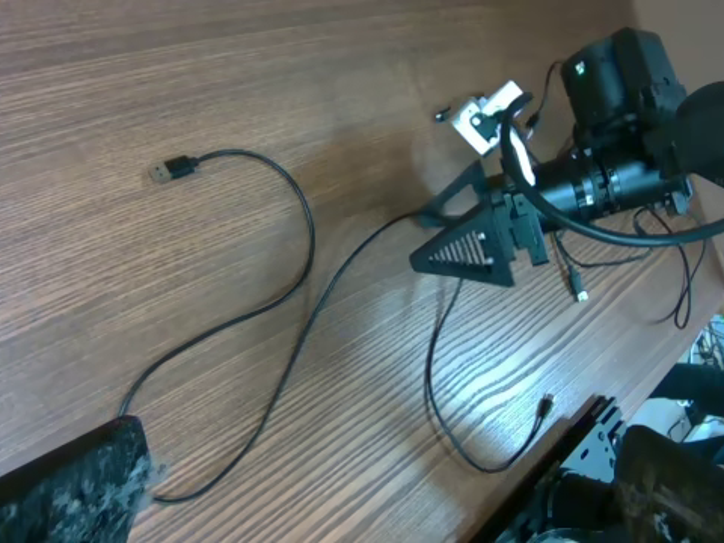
Input: Estimate the camera's range to the surface at (17, 227). Use a full sentence.
Output: Seen from the camera, the surface at (17, 227) lies at a depth of 31.9 cm.
Input: What distance is the surface at (243, 380) from the camera at? Use a full sentence.
Output: By my estimate, the surface at (243, 380) is 37.7 cm from the camera.
Input: Estimate the camera's range to the surface at (346, 293). Use a full sentence.
Output: From the lens, the surface at (346, 293) is about 42.8 cm away.
Input: Is the surface at (380, 219) further back in the scene than the surface at (9, 463)? Return a boolean.
Output: True
Input: please estimate depth for the surface at (169, 36)
Use a full sentence.
Output: The camera is separated from the surface at (169, 36) by 37.8 cm.
